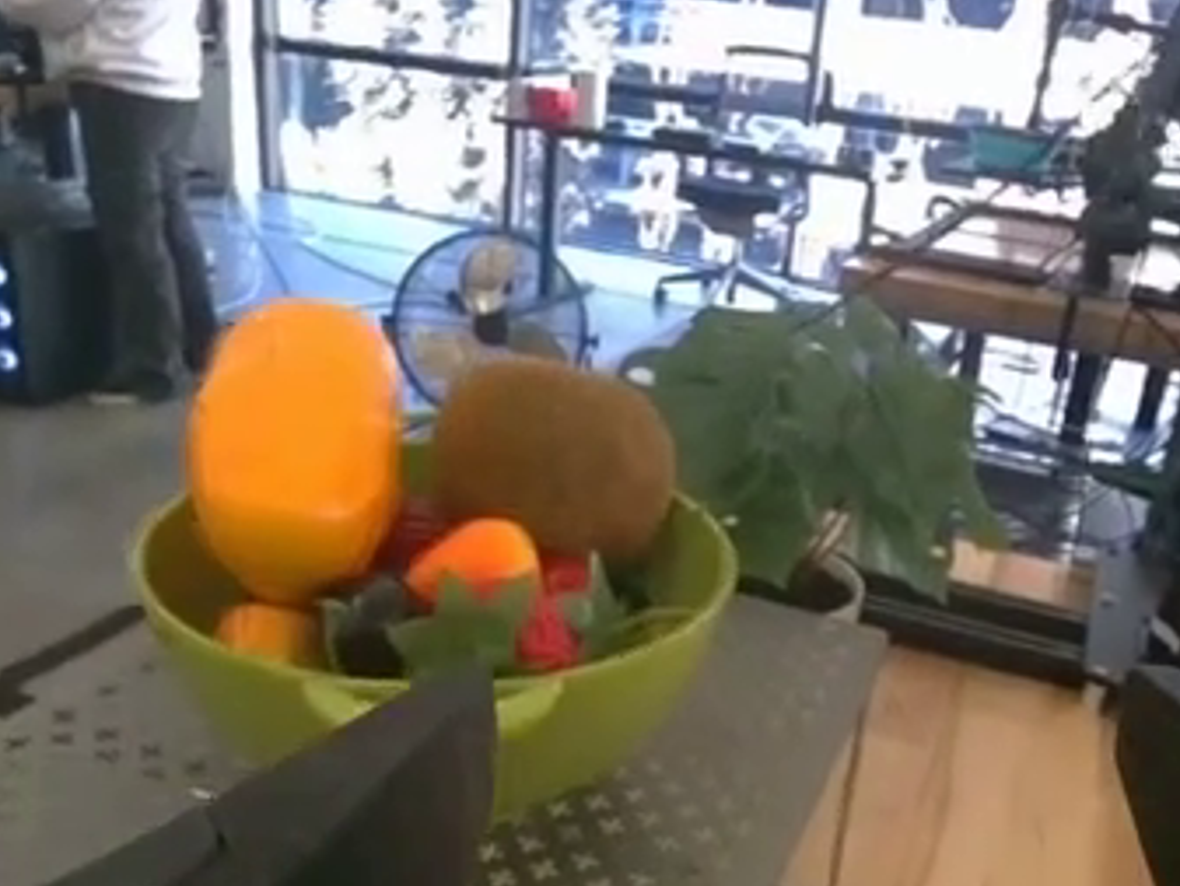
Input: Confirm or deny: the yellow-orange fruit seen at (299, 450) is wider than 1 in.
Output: yes
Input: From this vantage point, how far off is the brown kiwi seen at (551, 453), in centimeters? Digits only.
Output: 30.7
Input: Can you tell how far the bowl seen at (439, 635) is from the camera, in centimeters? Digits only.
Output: 24.3
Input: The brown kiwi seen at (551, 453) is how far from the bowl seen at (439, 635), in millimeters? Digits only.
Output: 79
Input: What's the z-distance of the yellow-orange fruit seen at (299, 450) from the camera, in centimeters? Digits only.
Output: 26.8
